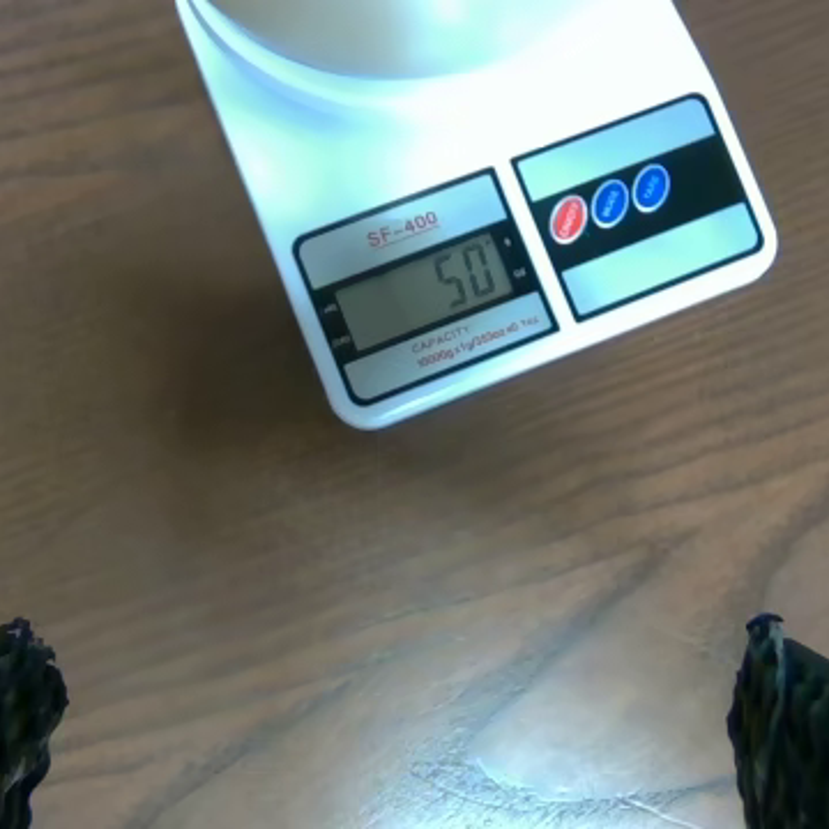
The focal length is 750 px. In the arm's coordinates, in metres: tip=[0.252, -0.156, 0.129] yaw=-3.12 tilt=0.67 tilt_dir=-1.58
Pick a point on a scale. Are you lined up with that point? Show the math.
Scale: pixel (627, 265)
Going straight down, the gripper lands at: (382, 619)
Offset right in the image ≈ 0.074 m
Offset up in the image ≈ 0.109 m
Image right, in the arm's axes = (cos(yaw), sin(yaw)) = (cos(-3.12), sin(-3.12)) = (-1.000, -0.022)
Image up, in the arm's axes = (-sin(yaw), cos(yaw)) = (0.022, -1.000)
Move = offset right × image right + offset up × image up = 0.074 × (-1.000, -0.022) + 0.109 × (0.022, -1.000) = (-0.072, -0.111) m
Target = tip + move = (0.252, -0.156) + (-0.072, -0.111) = (0.180, -0.267) m
Distance to move = √((-0.072)² + (-0.111)²) = 0.132 m
Lined up (within 0.02 m)? 0.132 ≥ 0.02, so no
